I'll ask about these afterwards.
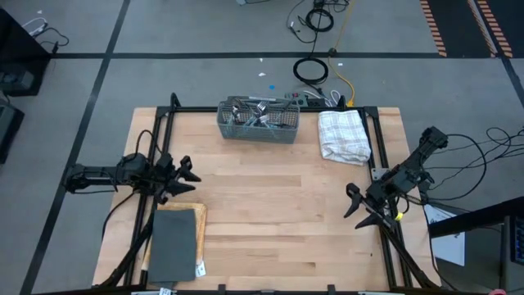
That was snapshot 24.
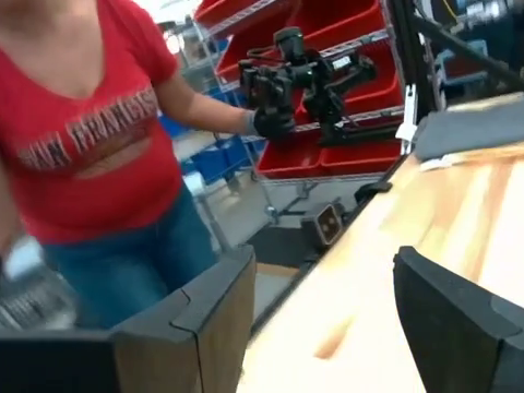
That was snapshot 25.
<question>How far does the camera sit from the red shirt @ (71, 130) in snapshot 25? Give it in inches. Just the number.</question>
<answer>23.7</answer>
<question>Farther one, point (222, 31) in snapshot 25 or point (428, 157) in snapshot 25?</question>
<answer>point (222, 31) in snapshot 25</answer>
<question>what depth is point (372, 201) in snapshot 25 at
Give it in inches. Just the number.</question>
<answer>21.0</answer>
